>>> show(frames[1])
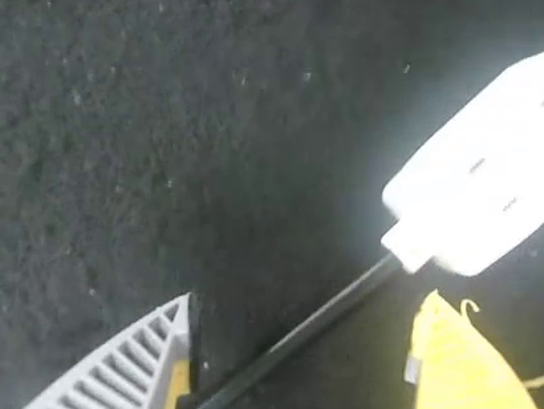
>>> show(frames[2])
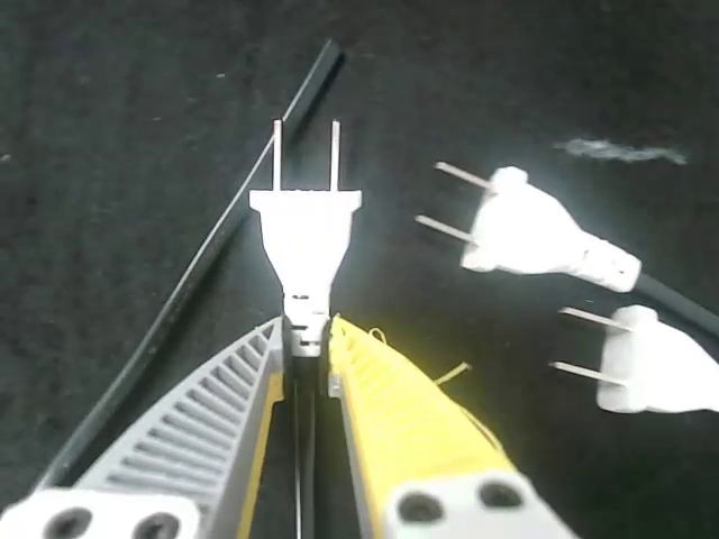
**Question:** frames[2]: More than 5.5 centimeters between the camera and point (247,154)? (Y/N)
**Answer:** Y.

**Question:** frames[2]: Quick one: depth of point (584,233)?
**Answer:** Point (584,233) sits about 9.9 centimeters away.

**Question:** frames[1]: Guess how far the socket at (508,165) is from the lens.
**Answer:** I'd estimate 14.1 centimeters.

